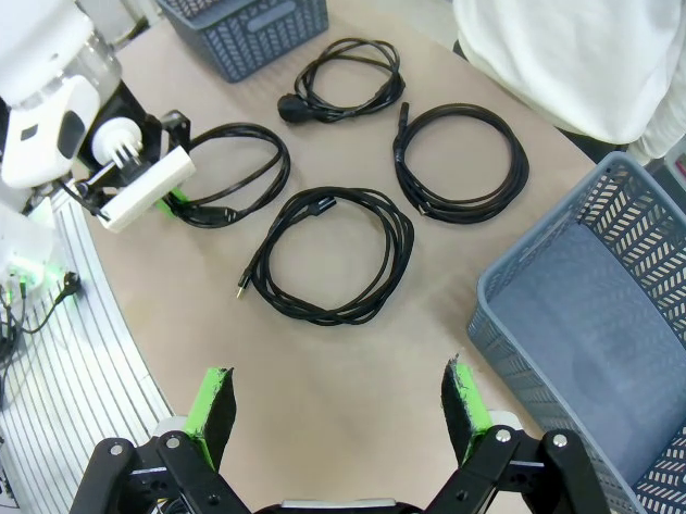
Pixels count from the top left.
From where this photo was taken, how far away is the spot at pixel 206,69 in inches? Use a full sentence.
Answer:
The camera depth at the spot at pixel 206,69 is 23.6 inches.
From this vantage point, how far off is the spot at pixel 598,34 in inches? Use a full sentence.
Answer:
The spot at pixel 598,34 has a depth from the camera of 13.1 inches.
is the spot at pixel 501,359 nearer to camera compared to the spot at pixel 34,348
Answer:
yes
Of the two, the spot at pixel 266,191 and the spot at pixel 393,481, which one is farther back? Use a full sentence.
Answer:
Between the spot at pixel 266,191 and the spot at pixel 393,481, the one lying at greater depth is the spot at pixel 266,191.
